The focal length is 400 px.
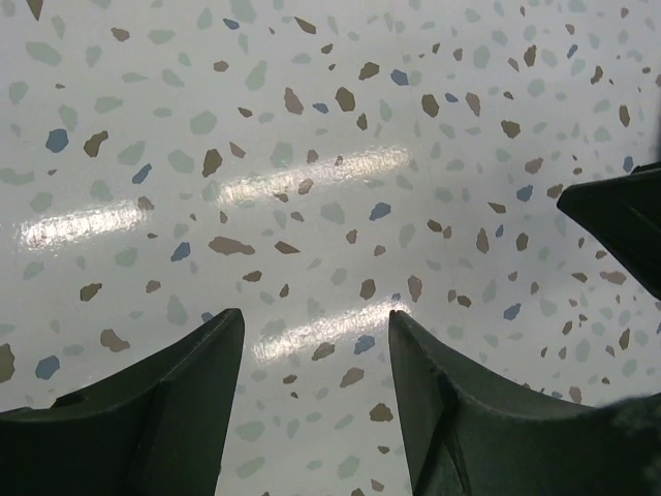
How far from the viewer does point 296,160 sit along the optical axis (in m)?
0.295

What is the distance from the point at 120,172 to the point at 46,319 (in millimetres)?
105

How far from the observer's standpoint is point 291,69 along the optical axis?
0.966ft

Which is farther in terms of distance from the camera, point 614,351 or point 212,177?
point 614,351

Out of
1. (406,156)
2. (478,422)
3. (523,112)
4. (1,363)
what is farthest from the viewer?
(523,112)

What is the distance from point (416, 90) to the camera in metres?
0.320

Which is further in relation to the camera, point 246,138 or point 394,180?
point 394,180

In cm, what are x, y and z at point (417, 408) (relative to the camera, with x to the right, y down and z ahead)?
(2.0, 3.9, 10.1)

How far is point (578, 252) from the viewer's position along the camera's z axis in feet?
1.187

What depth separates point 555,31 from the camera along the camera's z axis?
0.355 metres

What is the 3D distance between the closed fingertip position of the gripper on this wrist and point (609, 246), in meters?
0.161

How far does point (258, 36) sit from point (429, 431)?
0.289m

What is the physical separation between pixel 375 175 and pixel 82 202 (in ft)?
0.669

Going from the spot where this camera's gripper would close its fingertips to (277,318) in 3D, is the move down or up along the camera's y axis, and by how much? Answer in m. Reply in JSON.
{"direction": "down", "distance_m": 0.024}

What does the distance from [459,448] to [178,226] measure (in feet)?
0.812

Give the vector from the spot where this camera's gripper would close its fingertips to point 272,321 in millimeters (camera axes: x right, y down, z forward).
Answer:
(-39, 26, 142)

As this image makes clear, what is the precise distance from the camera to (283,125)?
29.3 cm

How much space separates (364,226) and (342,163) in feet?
0.165

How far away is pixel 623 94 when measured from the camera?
1.231 ft

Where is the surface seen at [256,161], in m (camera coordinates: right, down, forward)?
(-0.058, -0.064, 0.288)

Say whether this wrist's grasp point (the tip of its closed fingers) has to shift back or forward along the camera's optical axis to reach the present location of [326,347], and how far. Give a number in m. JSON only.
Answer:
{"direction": "forward", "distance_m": 0.153}

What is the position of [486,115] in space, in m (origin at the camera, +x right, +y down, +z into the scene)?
(0.126, -0.114, 0.337)

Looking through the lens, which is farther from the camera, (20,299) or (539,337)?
(539,337)

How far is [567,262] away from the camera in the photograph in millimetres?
358

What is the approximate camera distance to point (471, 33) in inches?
13.12

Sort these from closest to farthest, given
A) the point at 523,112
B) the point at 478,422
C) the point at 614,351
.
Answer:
the point at 478,422, the point at 523,112, the point at 614,351

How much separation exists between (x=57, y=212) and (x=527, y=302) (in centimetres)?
36.3
